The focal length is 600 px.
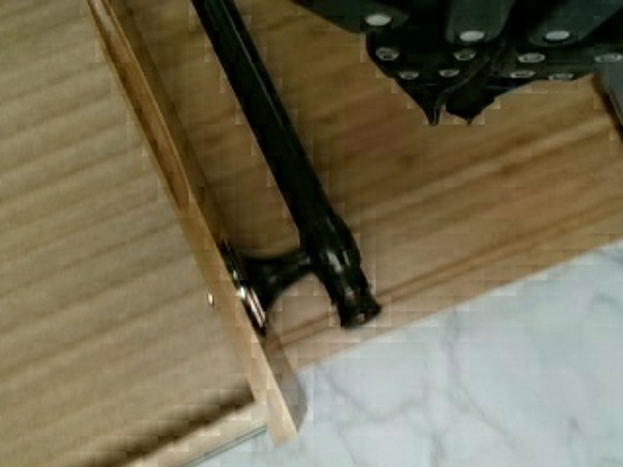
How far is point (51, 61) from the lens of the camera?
408 mm

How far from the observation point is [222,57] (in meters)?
0.343

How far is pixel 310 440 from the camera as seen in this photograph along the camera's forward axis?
0.382m

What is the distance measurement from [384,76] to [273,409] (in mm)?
229

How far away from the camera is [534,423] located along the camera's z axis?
14.77 inches

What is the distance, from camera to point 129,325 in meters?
0.380

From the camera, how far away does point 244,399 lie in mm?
368

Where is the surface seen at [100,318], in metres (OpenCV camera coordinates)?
(-0.132, 0.053, 0.381)

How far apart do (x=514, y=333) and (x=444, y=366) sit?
0.050 meters

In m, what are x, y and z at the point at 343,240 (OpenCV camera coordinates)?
(0.017, 0.004, 0.320)

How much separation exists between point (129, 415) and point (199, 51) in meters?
0.239

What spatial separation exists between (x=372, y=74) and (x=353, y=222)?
0.330 ft

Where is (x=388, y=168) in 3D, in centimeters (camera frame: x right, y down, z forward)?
(5.0, -4.2, 38.8)

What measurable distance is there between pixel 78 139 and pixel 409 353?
0.257 metres

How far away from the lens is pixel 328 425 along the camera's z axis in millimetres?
383

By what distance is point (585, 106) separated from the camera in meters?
0.387

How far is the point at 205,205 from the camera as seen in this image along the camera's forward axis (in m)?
0.324

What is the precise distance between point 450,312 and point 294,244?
0.363 ft
